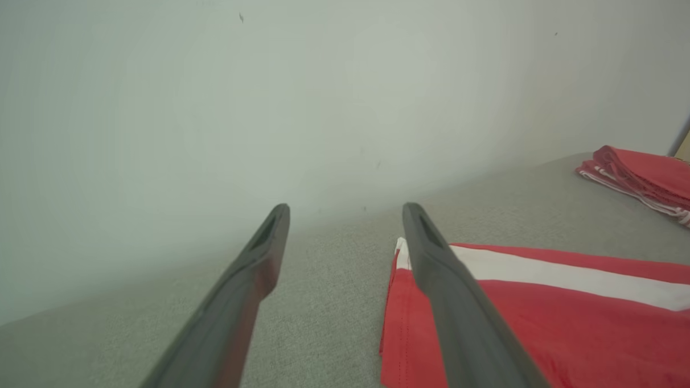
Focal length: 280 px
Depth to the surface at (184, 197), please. In this image, the depth of the surface at (184, 197) is roughly 0.415 meters.
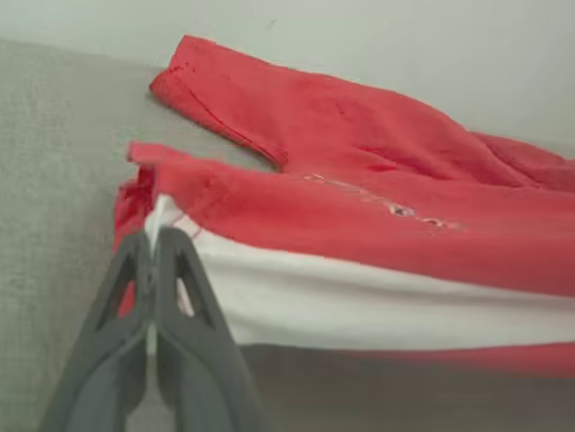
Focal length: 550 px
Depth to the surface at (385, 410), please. In this image, the depth of the surface at (385, 410) is roughly 0.208 meters.
